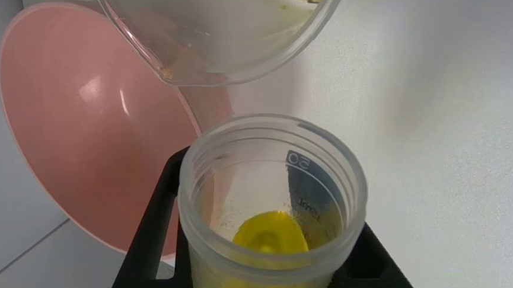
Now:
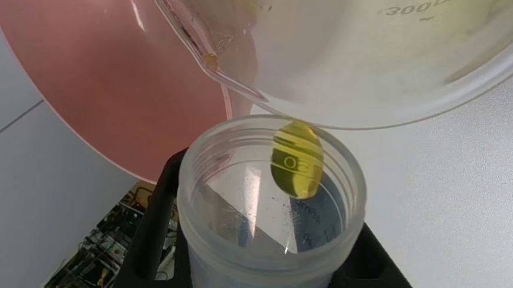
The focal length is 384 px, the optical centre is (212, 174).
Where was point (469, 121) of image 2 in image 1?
[438, 137]
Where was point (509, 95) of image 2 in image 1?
[459, 102]
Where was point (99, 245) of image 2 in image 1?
out of view
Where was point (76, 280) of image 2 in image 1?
out of view
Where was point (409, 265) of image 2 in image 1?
out of view
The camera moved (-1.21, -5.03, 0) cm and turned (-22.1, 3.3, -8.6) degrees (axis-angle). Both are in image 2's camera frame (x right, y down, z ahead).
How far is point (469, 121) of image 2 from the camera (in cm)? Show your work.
Same point in image 1: (438, 137)
Lens distortion: small
With the camera's turn undone = (438, 137) rotated by (22.1, -3.3, 8.6) degrees = (445, 15)
Shift in y = 15 - 121 = -106 px
Pixels from centre = 15 - 174 = -159 px
Depth = (focal length * move down - pixels from centre * move ahead) / shift = (384 * (-5.03) - (-159) * 0) / (-106) = (-1931.52 - 0) / (-106) = -1931.52 / (-106) = 18.2 cm
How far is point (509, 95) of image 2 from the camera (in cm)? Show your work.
Same point in image 1: (459, 102)
Lens distortion: small
With the camera's turn undone = (459, 102) rotated by (22.1, -3.3, 8.6) degrees = (481, -22)
Shift in y = -22 - 95 = -117 px
Pixels from centre = -22 - 174 = -196 px
Depth = (focal length * move down - pixels from centre * move ahead) / shift = (384 * (-5.03) - (-196) * 0) / (-117) = (-1931.52 - 0) / (-117) = -1931.52 / (-117) = 16.5 cm
